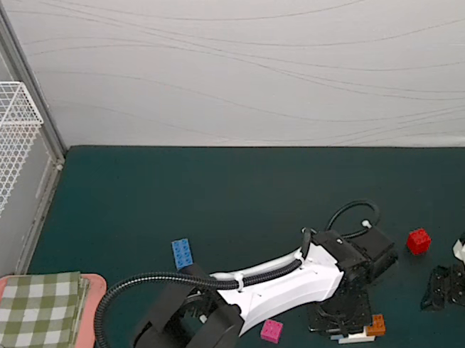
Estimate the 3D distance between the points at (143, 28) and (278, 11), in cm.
27.0
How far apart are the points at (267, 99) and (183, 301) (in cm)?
70.8
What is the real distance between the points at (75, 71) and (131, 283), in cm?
77.1
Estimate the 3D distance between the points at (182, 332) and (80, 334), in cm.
47.0
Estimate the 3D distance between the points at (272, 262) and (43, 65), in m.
0.765
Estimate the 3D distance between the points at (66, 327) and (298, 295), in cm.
53.2
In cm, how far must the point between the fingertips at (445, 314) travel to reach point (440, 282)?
9.7
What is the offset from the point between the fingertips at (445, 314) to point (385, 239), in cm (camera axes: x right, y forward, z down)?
-11.6, -9.5, -13.1
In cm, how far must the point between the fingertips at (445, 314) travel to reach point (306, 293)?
34.0
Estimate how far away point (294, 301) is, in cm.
61.4
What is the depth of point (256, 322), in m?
0.563
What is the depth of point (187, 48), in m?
1.072
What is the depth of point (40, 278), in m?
0.992
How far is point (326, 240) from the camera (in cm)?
68.9
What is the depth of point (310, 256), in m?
0.644
